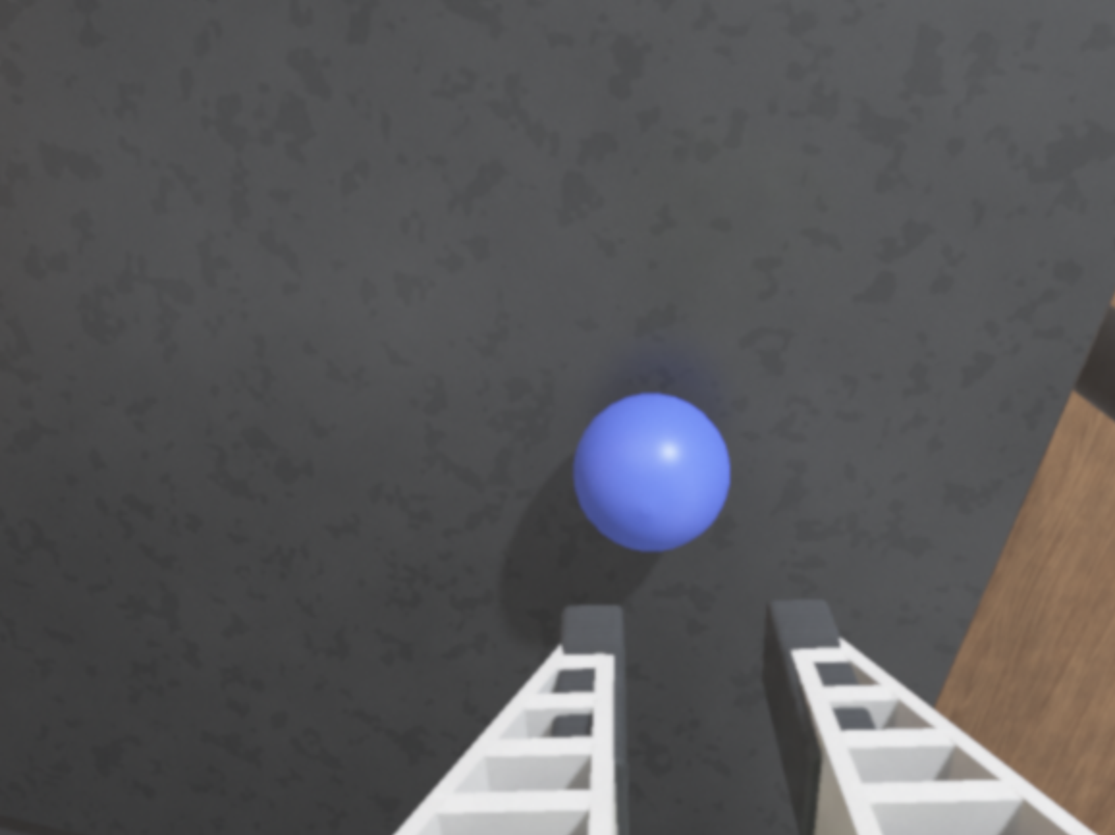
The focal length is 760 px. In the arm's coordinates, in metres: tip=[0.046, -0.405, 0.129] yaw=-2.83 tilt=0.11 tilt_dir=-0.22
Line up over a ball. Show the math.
Ball: pixel (651, 473)
Spot straight below the gripper: (693, 444)
Error right in the image ≈ -0.011 m
Error up in the image ≈ -0.004 m
Image right, in the arm's axes = (cos(yaw), sin(yaw)) = (cos(-2.83), sin(-2.83)) = (-0.952, -0.307)
Image up, in the arm's axes = (-sin(yaw), cos(yaw)) = (0.307, -0.952)
Move = error right × image right + error up × image up = -0.011 × (-0.952, -0.307) + (-0.004) × (0.307, -0.952) = (0.009, 0.007) m
Goal = tip + move = (0.046, -0.405) + (0.009, 0.007) = (0.055, -0.398) m
Length of the move = √(0.009² + 0.007²) = 0.011 m
Already lined up (within 0.02 m)? 0.011 < 0.02, so yes
